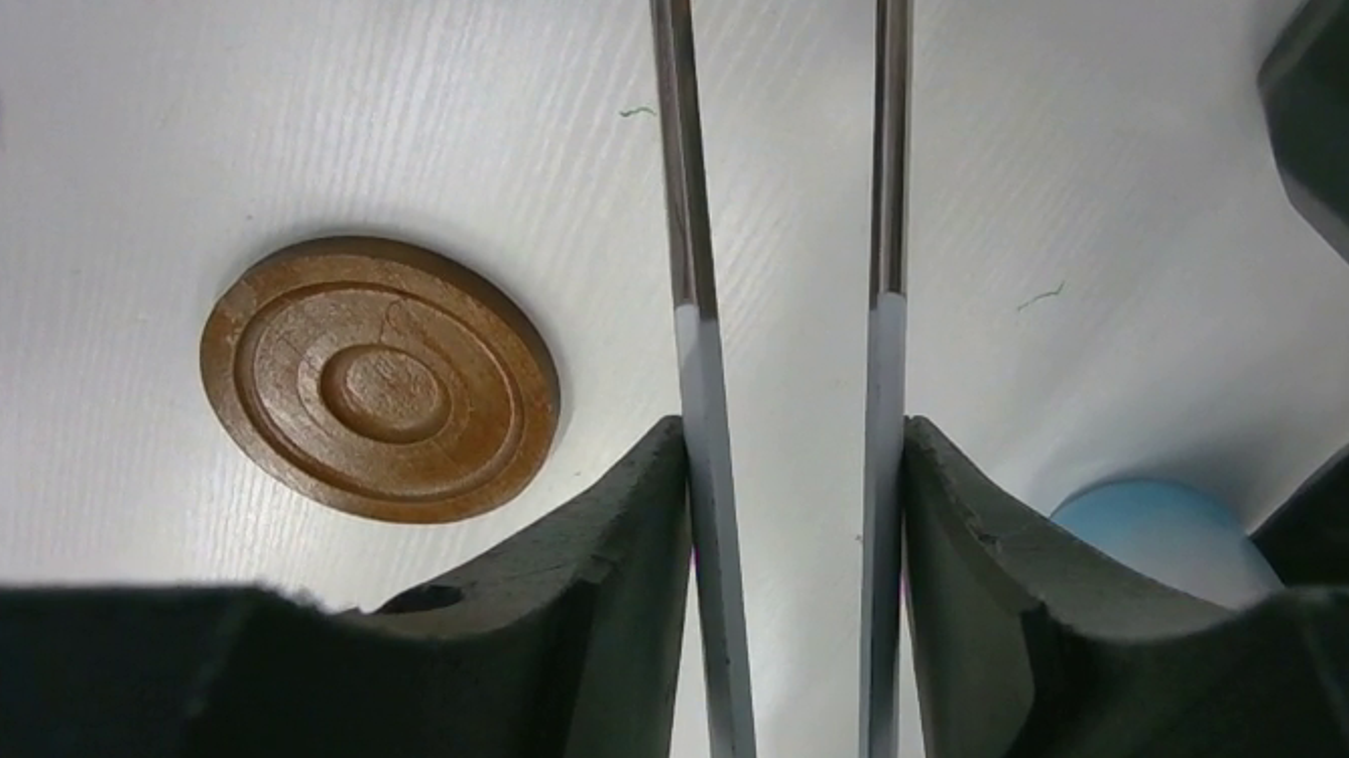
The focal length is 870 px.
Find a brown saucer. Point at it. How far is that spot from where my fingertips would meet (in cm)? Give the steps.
Where the fingertips would meet: pixel (794, 432), depth ~ 15.0 cm
Brown saucer: pixel (378, 361), depth ~ 27.5 cm
Ahead = object depth - fingertip depth = 27.5 - 15.0 = 12.5 cm
Right of the fingertips ~ -13.4 cm
Down from the fingertips ~ -0.8 cm
Distance = sqrt(ahead**2 + right**2 + down**2) = sqrt(12.5**2 + (-13.4)**2 + (-0.8)**2) = 18.3 cm
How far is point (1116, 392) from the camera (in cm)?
29.9
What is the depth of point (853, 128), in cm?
24.4
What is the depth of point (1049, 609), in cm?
6.9
